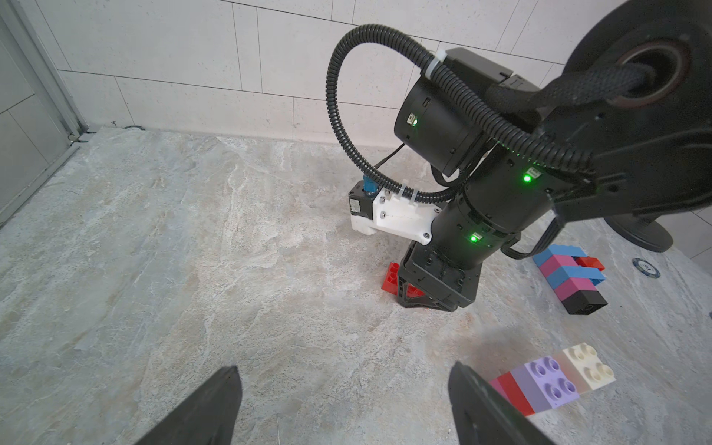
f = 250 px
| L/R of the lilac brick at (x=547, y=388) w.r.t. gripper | Right. |
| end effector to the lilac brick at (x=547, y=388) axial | 6.3cm. |
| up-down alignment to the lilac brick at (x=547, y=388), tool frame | 10.7cm down. |
